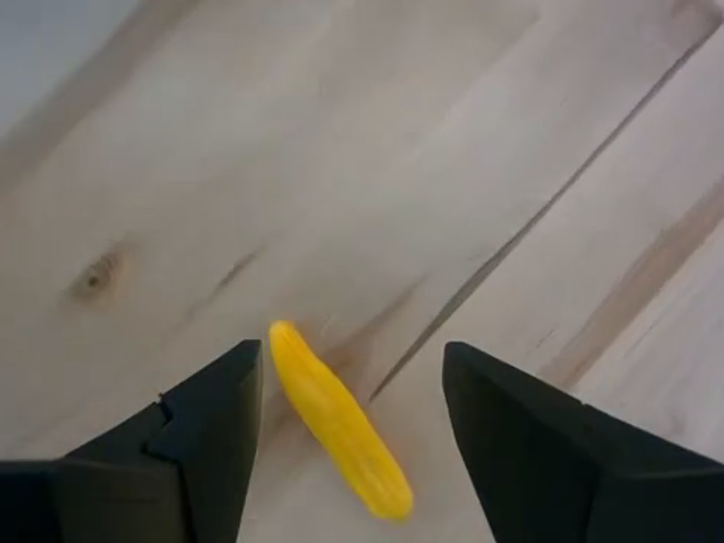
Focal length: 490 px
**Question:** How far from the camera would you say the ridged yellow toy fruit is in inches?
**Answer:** Maybe 5.3in.

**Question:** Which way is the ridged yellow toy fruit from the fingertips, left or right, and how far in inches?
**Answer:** Looks like 0.3in to the left.

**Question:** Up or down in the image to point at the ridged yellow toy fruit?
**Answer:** That's a move down.

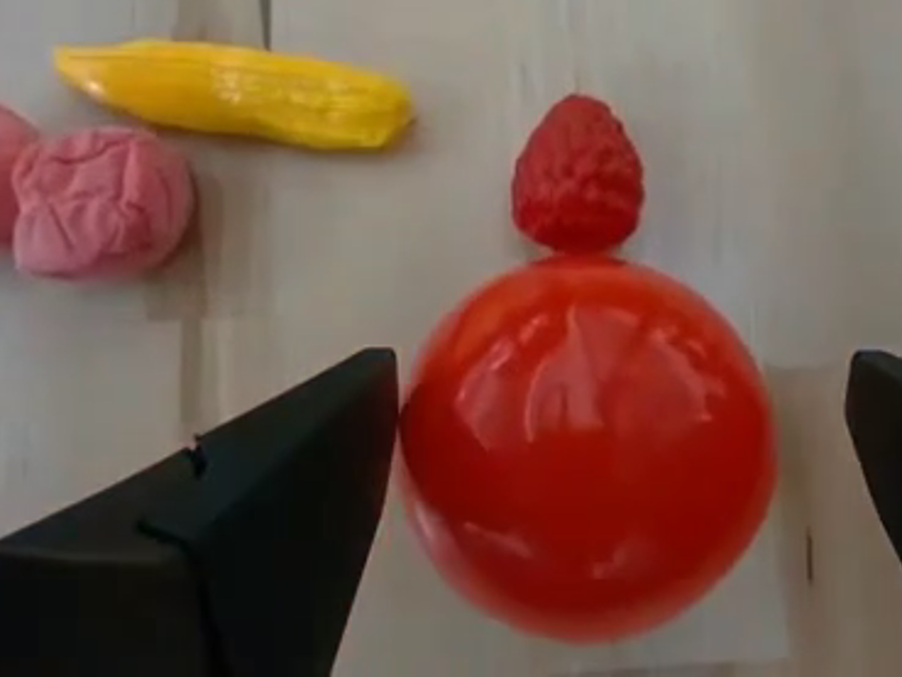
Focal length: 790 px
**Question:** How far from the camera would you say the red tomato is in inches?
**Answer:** Maybe 3.8in.

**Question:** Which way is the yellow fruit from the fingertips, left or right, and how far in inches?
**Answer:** Looks like 2.8in to the left.

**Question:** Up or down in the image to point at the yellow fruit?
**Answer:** That's a move up.

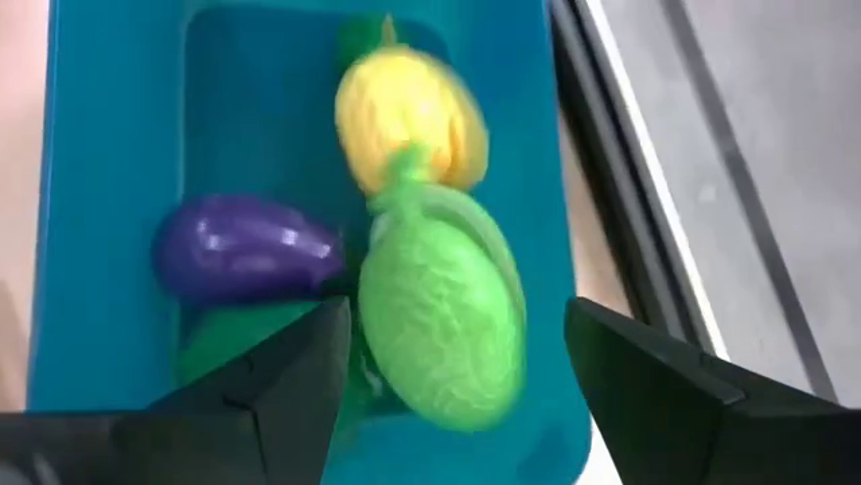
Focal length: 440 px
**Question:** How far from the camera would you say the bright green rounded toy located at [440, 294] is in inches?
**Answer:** Maybe 4.2in.

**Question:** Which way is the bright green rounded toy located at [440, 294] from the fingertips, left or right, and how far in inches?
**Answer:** Looks like 0.3in to the left.

